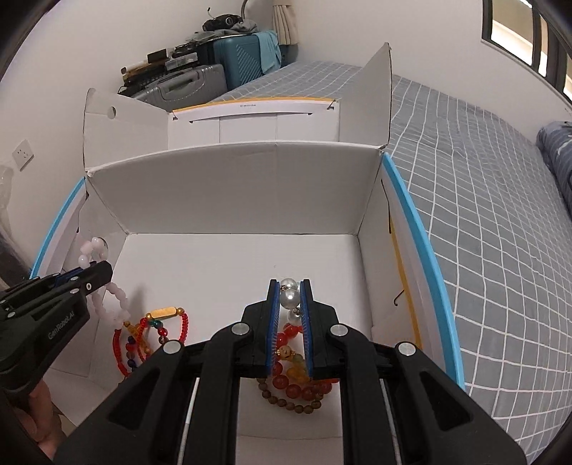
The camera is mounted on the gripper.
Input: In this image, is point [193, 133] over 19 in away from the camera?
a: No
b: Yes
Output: a
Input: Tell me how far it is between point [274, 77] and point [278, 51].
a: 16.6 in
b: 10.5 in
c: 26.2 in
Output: b
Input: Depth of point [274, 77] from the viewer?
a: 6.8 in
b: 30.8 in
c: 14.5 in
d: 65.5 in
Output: b
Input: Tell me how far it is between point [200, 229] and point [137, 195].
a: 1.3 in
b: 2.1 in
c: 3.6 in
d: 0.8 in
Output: c
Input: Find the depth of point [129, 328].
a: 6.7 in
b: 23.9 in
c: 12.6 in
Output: a
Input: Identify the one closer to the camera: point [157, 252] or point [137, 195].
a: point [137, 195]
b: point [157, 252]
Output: a
